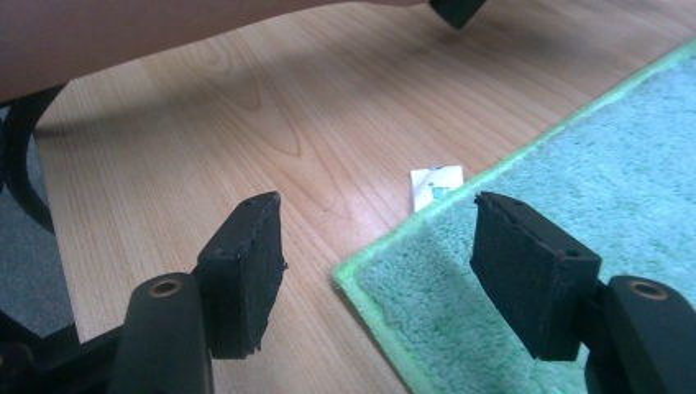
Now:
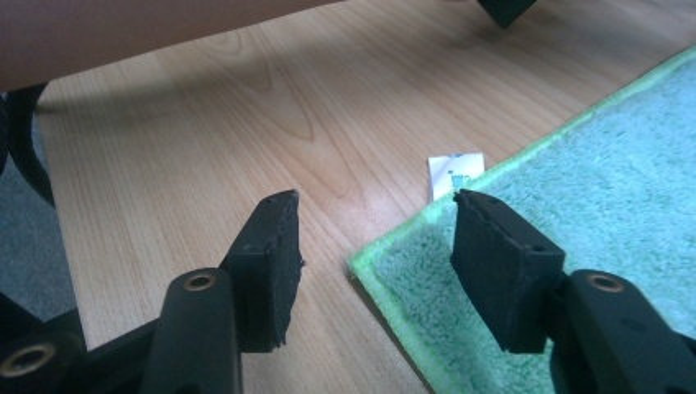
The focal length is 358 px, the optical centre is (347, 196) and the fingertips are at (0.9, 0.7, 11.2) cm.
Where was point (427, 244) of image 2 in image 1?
[407, 255]
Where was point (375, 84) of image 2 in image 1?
[358, 99]
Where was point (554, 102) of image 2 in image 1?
[529, 114]
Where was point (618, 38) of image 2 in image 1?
[576, 44]
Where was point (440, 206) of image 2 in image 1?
[420, 217]
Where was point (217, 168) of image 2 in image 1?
[209, 185]
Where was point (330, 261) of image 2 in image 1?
[317, 273]
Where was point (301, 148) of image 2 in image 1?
[289, 164]
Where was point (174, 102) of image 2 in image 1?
[167, 121]
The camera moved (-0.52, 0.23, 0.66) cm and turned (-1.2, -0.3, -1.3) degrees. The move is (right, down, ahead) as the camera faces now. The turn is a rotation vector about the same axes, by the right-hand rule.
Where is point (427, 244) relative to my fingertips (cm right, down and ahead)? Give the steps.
In image 1: (407, 255)
Lens distortion: small
Without the rotation = (407, 255) rotated by (1.2, 0.3, 1.3) degrees = (407, 249)
Disparity in x = 407 - 427 = -20 px
Pixels from centre = 407 - 347 = 60 px
Depth = (focal length * move right - pixels from centre * move ahead) / disparity = (358 * (-0.52) - 60 * 0.66) / (-20) = (-186.16 - 39.6) / (-20) = -225.76 / (-20) = 11.3 cm
Right of the camera = (x - centre x) * depth / focal length = (427 - 347) * 11.3 / 358 = 2.5 cm
Down from the camera = (y - centre y) * depth / focal length = (244 - 196) * 11.3 / 358 = 1.5 cm
Offset = (right, down, depth) - fingertips = (2.5, 1.5, 11.3) - (0.9, 0.7, 11.2) = (1.6, 0.8, 0.1) cm
Would the fingertips close on that exact spot? yes
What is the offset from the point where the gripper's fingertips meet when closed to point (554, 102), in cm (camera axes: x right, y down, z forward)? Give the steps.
In image 1: (529, 114)
Lens distortion: small
Without the rotation = (529, 114) rotated by (1.2, 0.3, 1.3) degrees = (534, 110)
Disparity in x = 534 - 554 = -20 px
Pixels from centre = 534 - 347 = 187 px
Depth = (focal length * move right - pixels from centre * move ahead) / disparity = (358 * (-0.52) - 187 * 0.66) / (-20) = (-186.16 - 123.42) / (-20) = -309.58 / (-20) = 15.5 cm
Right of the camera = (x - centre x) * depth / focal length = (554 - 347) * 15.5 / 358 = 9.0 cm
Down from the camera = (y - centre y) * depth / focal length = (102 - 196) * 15.5 / 358 = -4.1 cm
Offset = (right, down, depth) - fingertips = (9.0, -4.1, 15.5) - (0.9, 0.7, 11.2) = (8.1, -4.8, 4.3) cm
Would the fingertips close on that exact spot? no
